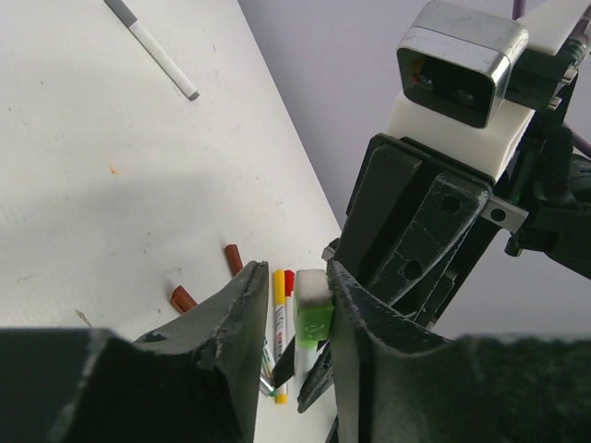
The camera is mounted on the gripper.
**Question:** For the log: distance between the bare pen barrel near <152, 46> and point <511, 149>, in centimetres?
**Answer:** The bare pen barrel near <152, 46> and point <511, 149> sit about 36.1cm from each other.

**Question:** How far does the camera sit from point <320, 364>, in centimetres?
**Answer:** Looking through the camera, point <320, 364> is about 15.7cm away.

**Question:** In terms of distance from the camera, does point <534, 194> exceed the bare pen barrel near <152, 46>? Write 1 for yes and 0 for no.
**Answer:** 0

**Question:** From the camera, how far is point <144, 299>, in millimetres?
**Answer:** The distance between the lens and point <144, 299> is 267mm.

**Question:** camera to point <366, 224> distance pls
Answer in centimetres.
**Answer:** The camera sees point <366, 224> at a depth of 17.1cm.

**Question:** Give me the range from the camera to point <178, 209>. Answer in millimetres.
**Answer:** From the viewpoint of this photo, point <178, 209> is 332mm away.

